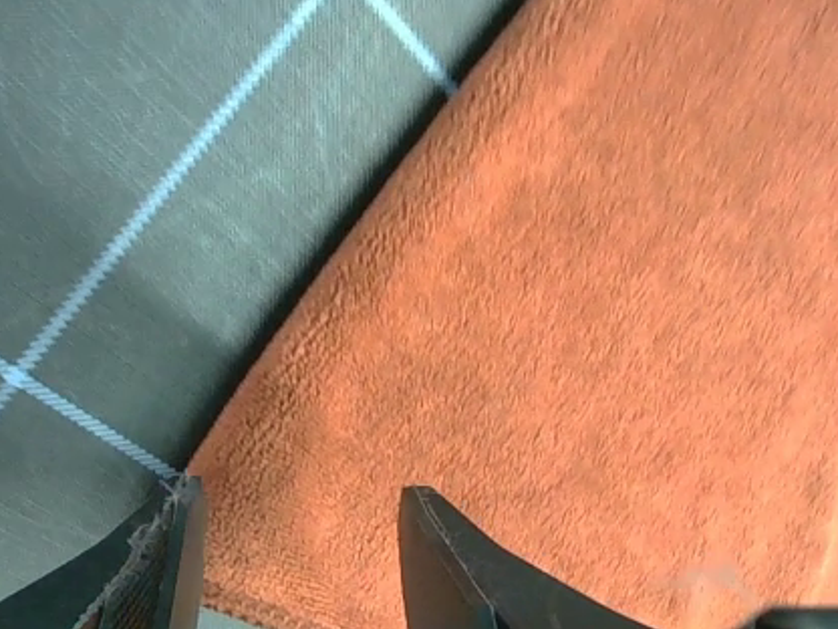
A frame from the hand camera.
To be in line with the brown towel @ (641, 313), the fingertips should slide 4 in right.
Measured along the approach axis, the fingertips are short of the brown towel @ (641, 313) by 3 in.
